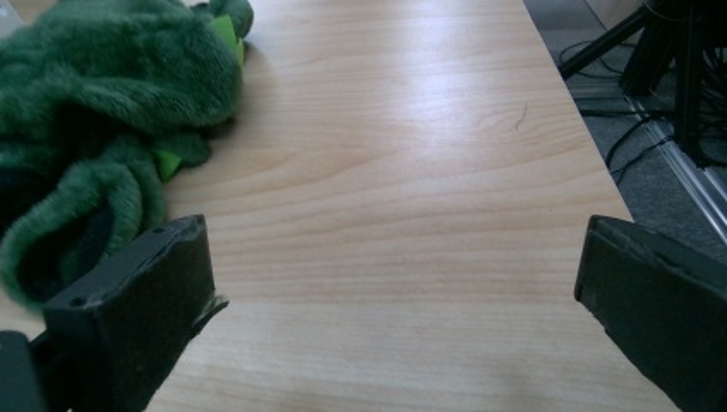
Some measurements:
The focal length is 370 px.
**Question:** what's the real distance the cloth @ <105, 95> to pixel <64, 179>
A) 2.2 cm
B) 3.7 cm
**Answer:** B) 3.7 cm

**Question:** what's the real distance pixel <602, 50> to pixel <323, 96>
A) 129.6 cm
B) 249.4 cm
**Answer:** A) 129.6 cm

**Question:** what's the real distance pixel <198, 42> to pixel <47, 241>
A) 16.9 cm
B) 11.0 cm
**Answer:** B) 11.0 cm

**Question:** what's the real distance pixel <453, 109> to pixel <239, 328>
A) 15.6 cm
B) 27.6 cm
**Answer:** A) 15.6 cm

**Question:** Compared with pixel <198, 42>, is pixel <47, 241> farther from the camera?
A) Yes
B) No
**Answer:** B) No

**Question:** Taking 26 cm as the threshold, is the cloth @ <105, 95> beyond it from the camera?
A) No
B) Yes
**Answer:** A) No

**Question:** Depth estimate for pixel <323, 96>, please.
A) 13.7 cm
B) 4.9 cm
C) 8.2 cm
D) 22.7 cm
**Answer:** D) 22.7 cm

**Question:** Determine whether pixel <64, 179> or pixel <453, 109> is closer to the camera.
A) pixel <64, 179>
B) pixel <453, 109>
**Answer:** A) pixel <64, 179>

